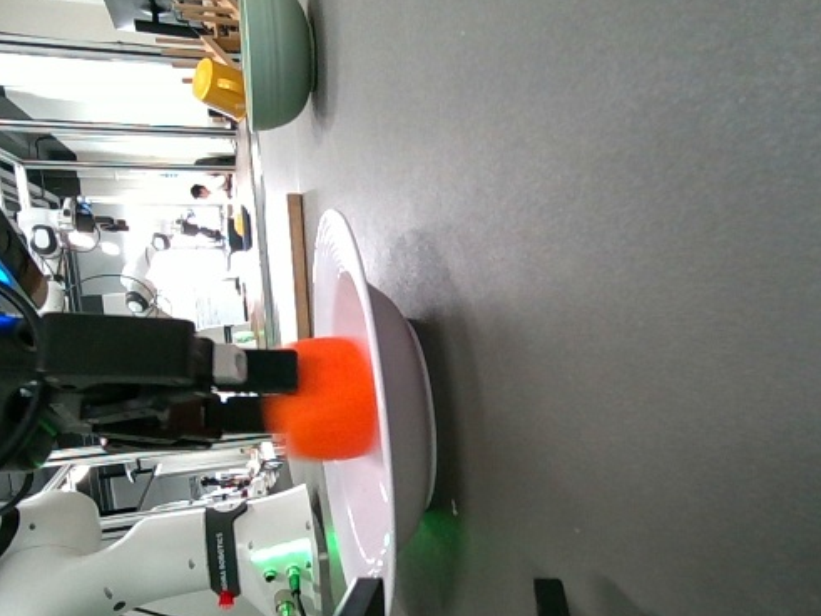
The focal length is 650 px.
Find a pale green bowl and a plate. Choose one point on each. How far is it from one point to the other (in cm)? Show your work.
Pale green bowl: at (275, 30), depth: about 52.8 cm
Plate: at (346, 303), depth: about 37.1 cm
Gap across the image: about 26.4 cm
Depth gap = 52.8 - 37.1 = 15.7 cm
Straight-line distance = sqrt(gap across the image^2 + depth gap^2) = sqrt(26.4^2 + 15.7^2) = 30.7 cm
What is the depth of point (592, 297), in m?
0.163
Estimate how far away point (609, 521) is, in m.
0.165
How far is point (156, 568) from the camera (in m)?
0.831
